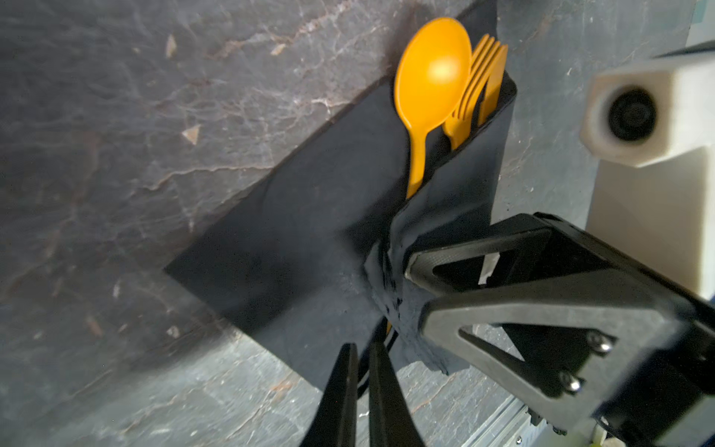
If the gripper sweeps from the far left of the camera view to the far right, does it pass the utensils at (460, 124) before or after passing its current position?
after
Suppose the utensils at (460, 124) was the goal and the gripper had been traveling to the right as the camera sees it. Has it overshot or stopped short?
stopped short
